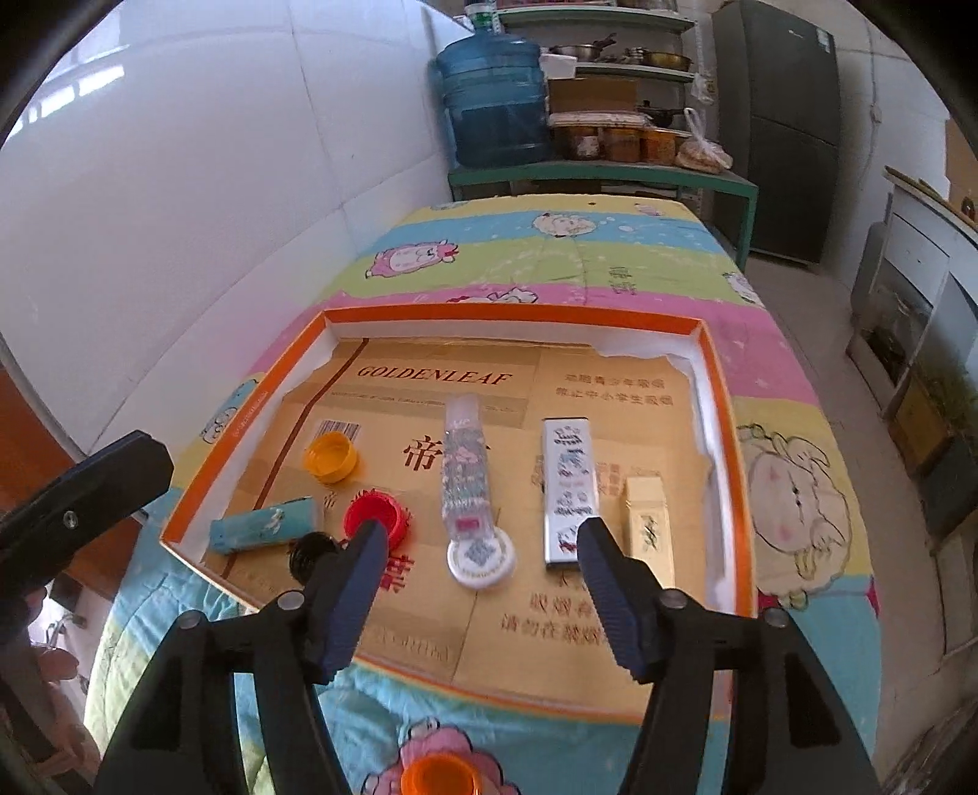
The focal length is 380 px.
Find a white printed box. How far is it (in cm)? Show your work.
Position in the image: (567, 487)
Edge pixels: (543, 492), (598, 491)
Size in pixels = √((598 - 543)² + (492 - 491)²) = 55 px
Real size ≈ 2.6 cm
Distance from the camera = focal length × real size / size in pixels = 380 × 2.6 / 55 = 18.0 cm
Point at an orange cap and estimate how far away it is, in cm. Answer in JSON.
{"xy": [332, 456], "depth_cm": 21.2}
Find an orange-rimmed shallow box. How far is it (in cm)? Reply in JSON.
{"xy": [514, 315], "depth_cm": 25.7}
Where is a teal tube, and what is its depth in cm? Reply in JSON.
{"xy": [266, 525], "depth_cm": 18.1}
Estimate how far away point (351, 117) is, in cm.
40.8
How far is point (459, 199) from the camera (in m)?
0.866
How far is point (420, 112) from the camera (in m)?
0.608
